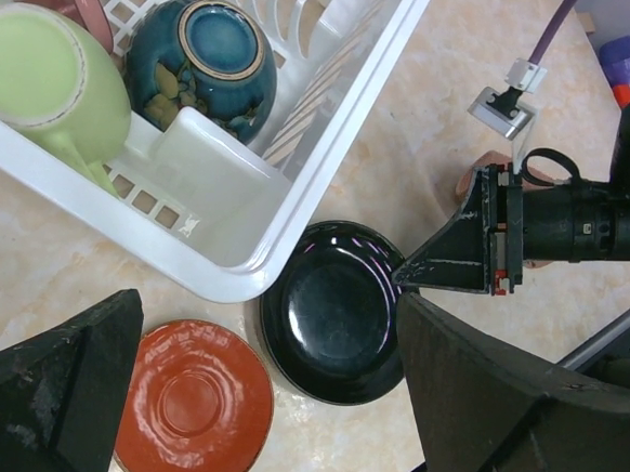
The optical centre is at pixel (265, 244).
Tell me the x, y, z offset in centimetres from the gripper's fingertips to the pale-green cup, along camera axes x right, y down, z forward.
=> [-10.3, -9.6, 6.5]
